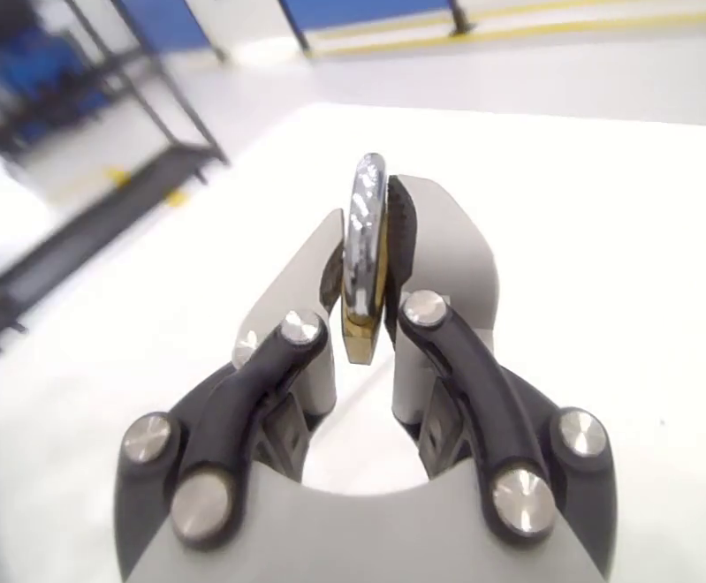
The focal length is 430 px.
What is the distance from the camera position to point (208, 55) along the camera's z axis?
369.2cm

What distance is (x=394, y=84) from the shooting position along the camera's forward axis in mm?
2005

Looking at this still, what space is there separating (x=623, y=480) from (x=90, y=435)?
393 mm

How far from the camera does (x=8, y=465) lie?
0.407 metres

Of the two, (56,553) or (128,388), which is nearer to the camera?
(56,553)

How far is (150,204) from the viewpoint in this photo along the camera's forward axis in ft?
3.623

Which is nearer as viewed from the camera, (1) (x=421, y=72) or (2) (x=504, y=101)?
(2) (x=504, y=101)

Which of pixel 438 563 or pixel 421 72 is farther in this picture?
pixel 421 72

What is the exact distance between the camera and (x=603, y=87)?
132.2 cm

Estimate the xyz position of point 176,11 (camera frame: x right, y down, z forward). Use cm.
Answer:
(-156.0, -241.8, 339.3)

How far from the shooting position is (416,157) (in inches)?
17.81

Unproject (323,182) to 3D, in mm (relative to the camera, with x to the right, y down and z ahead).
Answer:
(-35, -130, 500)

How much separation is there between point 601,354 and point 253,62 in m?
3.816

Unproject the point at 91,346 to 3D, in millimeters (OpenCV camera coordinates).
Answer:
(-273, 57, 470)

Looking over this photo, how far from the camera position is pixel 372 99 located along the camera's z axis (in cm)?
200.9

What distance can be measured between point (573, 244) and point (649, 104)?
1.296 meters

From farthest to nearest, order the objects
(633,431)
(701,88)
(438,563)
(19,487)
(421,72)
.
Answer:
(421,72)
(701,88)
(19,487)
(633,431)
(438,563)

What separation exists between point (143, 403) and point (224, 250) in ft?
0.593

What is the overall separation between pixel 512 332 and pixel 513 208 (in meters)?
0.121

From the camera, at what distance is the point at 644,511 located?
0.201 metres

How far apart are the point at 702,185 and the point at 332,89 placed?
2.294 m

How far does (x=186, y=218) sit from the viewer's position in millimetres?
587

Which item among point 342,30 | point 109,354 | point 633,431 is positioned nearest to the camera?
point 633,431
